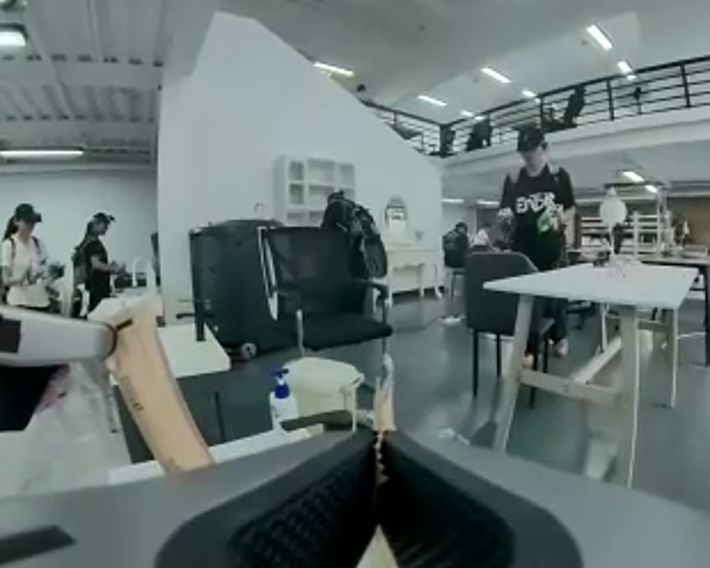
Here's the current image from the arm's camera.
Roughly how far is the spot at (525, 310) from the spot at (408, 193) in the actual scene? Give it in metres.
approx. 4.14 meters

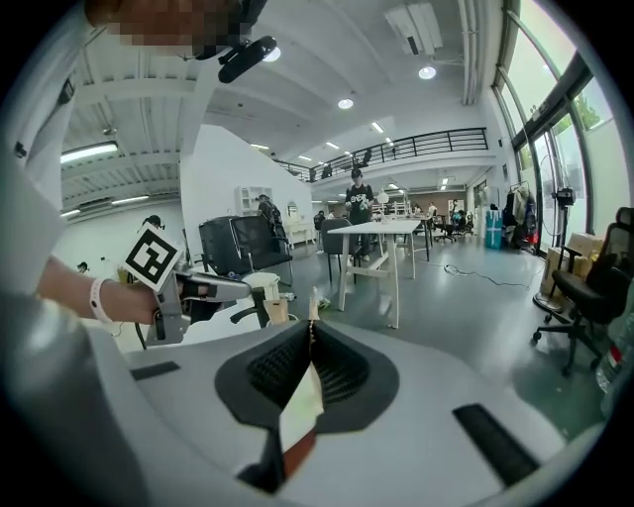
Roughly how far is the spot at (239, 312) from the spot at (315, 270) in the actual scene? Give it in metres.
approx. 2.07 meters

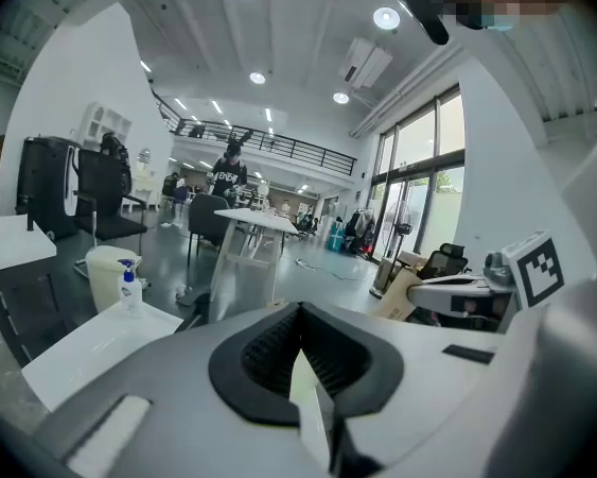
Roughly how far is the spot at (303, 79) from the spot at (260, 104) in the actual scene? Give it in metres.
approx. 1.90 meters

